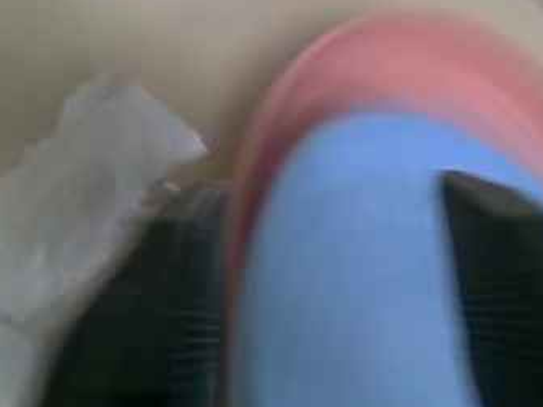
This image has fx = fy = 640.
farther from viewpoint point [460, 324] vs the pink plate at [434, 65]: The pink plate at [434, 65].
nearer of point [470, 324] and point [407, 98]: Point [470, 324].
closer to camera (point [65, 170] vs point [491, 126]): Point [65, 170].
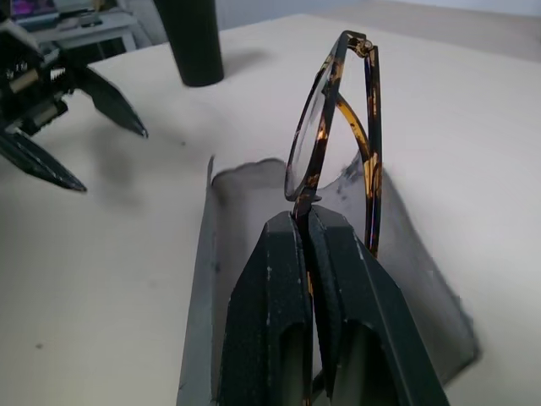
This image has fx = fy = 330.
farther from viewpoint point [103, 163] vs point [181, 51]: Point [181, 51].
nearer of point [340, 222] and point [38, 117]: Point [340, 222].
